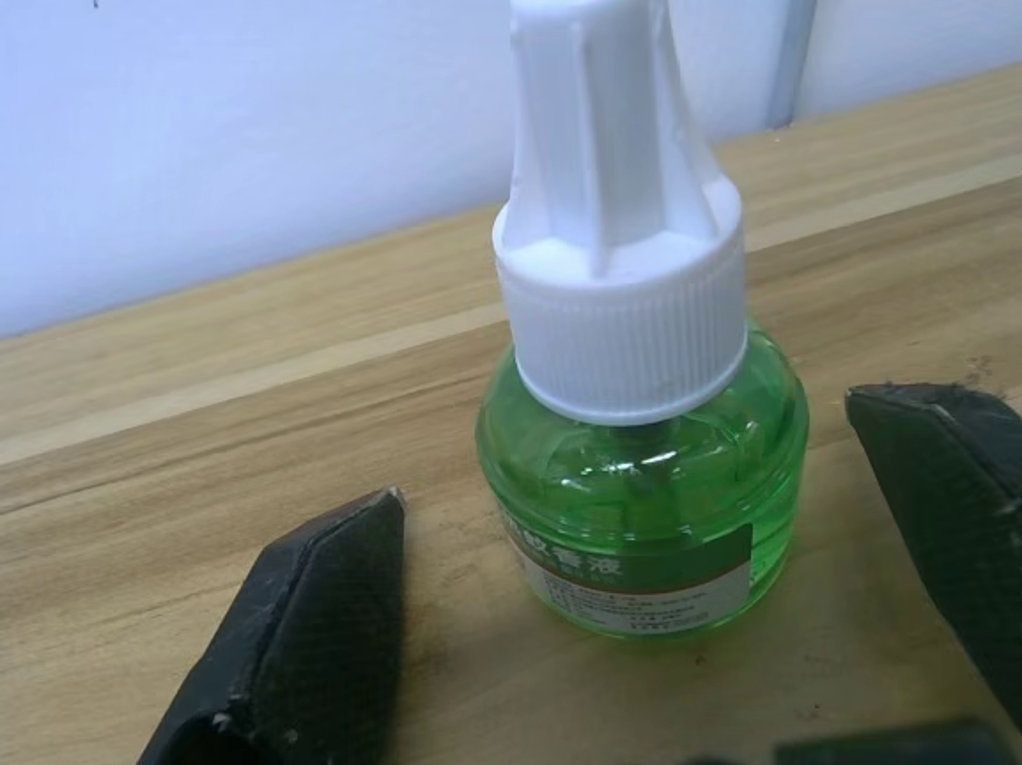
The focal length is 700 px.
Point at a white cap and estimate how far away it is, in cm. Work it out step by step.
Pixel: (615, 234)
Edge pixels: (500, 212), (741, 212)
Size in pixels = 741 − 500 = 241 px
True size ≈ 2.3 cm
Distance = focal length × true size / size in pixels = 700 × 2.3 / 241 = 6.7 cm
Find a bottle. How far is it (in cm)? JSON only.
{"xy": [643, 420], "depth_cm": 7.5}
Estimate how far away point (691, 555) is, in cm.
8.3
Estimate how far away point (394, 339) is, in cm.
15.1
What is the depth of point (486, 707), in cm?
9.6
